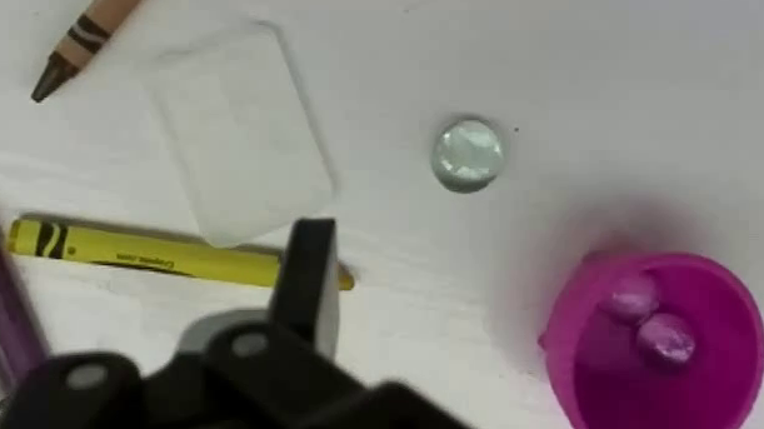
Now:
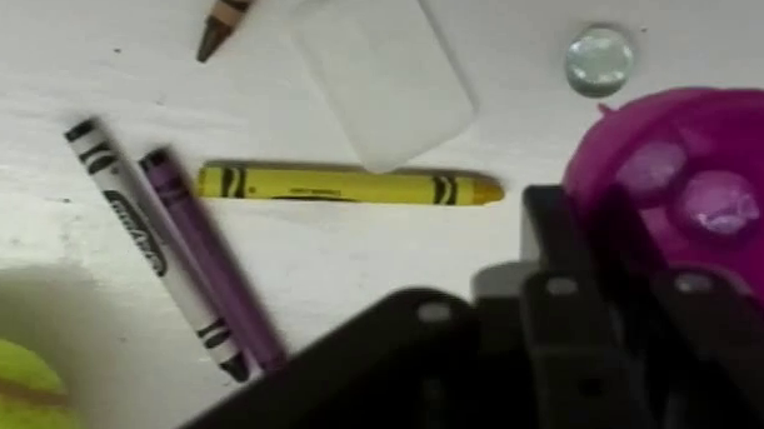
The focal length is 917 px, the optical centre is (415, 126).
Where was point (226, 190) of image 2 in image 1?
[42, 248]
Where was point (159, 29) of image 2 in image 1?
out of view
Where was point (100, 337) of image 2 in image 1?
out of view
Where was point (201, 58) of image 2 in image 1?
[37, 97]
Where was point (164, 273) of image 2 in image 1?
out of view
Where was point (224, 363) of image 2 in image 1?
out of view
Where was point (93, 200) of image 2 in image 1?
out of view
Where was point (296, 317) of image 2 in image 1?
hidden
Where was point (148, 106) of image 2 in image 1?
out of view
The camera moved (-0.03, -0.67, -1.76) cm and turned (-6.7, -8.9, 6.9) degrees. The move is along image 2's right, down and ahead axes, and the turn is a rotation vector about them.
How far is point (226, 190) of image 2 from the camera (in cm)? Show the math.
In image 1: (42, 248)
Lens distortion: small
With the camera's turn undone = (42, 248) rotated by (6.7, 8.9, -6.9) degrees = (212, 170)
Parallax in y = 170 - 190 = -20 px
Pixels from centre = 170 - 126 = 44 px
Depth = (focal length × move down - pixels from centre × move ahead) / parallax = (917 × (-0.67) - 44 × (-1.76)) / (-20) = (-614.39 - (-77.44)) / (-20) = -536.95 / (-20) = 26.8 cm
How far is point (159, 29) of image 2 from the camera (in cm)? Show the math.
In image 1: out of view, so can't triangulate
Depth ≈ 25.8 cm
